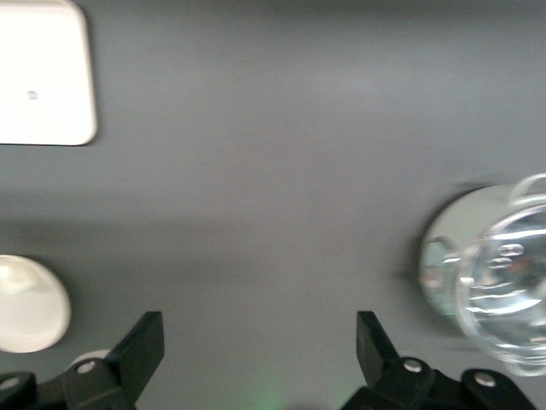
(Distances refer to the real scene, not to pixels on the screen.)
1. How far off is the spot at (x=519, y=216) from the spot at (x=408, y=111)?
222 mm.
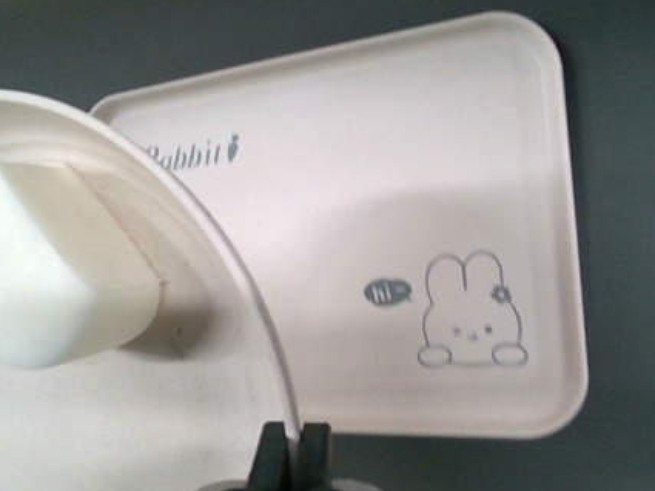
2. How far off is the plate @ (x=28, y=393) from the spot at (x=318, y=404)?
177 mm.
